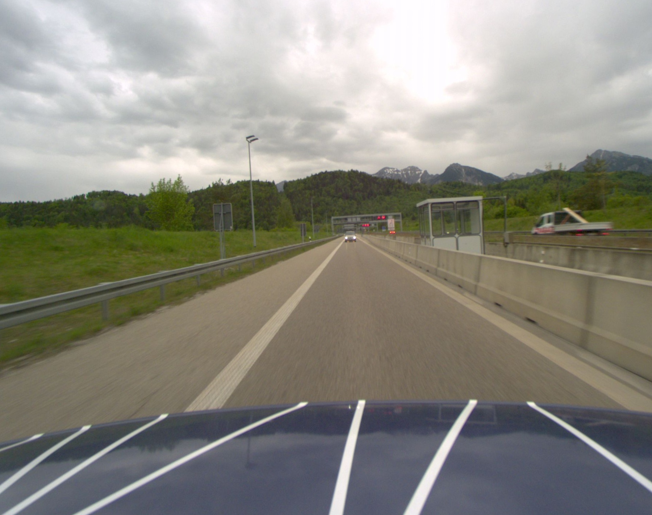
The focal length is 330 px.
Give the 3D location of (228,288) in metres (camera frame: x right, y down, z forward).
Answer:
(-3.15, 0.99, 11.47)

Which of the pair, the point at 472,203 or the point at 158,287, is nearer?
the point at 158,287

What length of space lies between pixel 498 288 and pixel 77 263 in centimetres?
1457

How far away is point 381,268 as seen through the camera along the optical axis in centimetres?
1456

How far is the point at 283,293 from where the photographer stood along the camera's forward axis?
959 centimetres

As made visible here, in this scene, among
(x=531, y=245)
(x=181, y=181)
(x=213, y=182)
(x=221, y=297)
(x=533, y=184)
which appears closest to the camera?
(x=221, y=297)

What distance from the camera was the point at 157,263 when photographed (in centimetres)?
1648

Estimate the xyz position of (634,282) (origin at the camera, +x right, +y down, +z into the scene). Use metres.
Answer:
(7.25, 0.59, 7.00)

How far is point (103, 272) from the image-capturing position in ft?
43.1

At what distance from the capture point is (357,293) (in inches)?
354

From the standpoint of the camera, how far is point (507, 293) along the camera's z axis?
223 inches

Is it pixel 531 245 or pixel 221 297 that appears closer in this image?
pixel 221 297

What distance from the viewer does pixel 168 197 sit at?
36959 millimetres

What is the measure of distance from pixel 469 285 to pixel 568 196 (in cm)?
4793

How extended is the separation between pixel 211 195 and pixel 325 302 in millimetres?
39955

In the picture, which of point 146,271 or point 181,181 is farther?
point 181,181

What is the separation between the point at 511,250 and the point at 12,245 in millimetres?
19562

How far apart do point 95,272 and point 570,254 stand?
1569 cm

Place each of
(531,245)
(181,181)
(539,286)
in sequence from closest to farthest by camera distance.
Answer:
(539,286), (531,245), (181,181)

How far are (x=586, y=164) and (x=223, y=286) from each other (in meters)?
52.1

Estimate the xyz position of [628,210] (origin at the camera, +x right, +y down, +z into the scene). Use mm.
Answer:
(31943, -4918, 31085)

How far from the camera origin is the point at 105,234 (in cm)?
1962

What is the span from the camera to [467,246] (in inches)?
526
